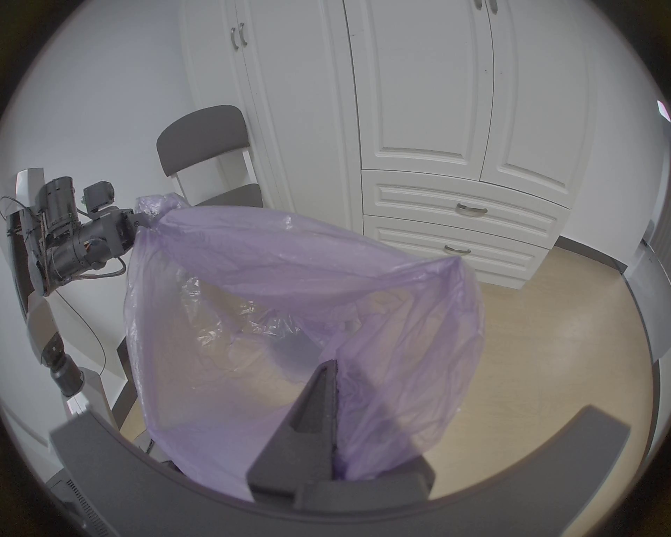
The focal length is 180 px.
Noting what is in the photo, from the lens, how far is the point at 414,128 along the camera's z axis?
431 millimetres

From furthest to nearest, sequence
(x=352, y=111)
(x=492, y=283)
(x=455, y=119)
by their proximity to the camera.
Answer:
(x=492, y=283) > (x=352, y=111) > (x=455, y=119)

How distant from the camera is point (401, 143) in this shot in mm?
477

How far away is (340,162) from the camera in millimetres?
596

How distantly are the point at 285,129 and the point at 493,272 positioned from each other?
1033 mm

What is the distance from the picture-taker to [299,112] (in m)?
0.503

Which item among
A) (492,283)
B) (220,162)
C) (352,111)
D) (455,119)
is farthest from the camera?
(220,162)

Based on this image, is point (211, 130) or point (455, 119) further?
point (211, 130)

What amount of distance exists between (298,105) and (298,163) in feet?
0.719

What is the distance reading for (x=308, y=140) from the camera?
570mm

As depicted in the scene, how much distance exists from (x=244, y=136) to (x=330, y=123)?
0.360m

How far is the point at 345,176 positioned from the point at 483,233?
0.563 meters

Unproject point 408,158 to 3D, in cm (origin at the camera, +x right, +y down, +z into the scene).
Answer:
(23.3, -35.2, 50.2)

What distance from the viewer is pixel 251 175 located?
0.689 m

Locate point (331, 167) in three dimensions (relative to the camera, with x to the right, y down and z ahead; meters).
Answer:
(-0.016, -0.377, 0.623)

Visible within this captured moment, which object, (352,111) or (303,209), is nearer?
(352,111)

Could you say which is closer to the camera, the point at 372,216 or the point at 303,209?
the point at 372,216

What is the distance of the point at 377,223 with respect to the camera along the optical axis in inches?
28.37

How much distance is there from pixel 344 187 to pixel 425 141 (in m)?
0.330

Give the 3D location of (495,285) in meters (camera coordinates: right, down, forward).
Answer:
(0.748, 0.074, 0.681)

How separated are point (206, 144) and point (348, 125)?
554 mm

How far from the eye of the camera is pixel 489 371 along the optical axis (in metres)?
0.445

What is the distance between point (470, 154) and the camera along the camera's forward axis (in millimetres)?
411
